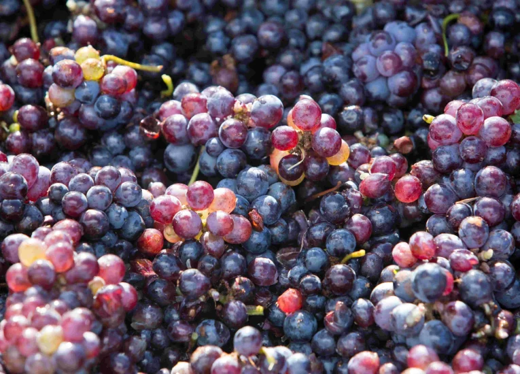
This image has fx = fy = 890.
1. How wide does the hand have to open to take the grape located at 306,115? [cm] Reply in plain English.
The width across the grape located at 306,115 works out to 1.5 centimeters.
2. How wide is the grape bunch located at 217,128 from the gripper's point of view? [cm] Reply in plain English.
A grasp on the grape bunch located at 217,128 requires a jaw opening of about 5.8 centimeters.
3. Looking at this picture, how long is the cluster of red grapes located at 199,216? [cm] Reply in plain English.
At full length, the cluster of red grapes located at 199,216 measures close to 4.7 centimeters.
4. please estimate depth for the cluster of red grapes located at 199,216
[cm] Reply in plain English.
The camera is separated from the cluster of red grapes located at 199,216 by 41.3 centimeters.
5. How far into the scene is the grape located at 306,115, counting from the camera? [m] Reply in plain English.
The distance from the camera to the grape located at 306,115 is 0.425 meters.
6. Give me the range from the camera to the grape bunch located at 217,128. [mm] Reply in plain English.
The grape bunch located at 217,128 has a depth from the camera of 444 millimeters.
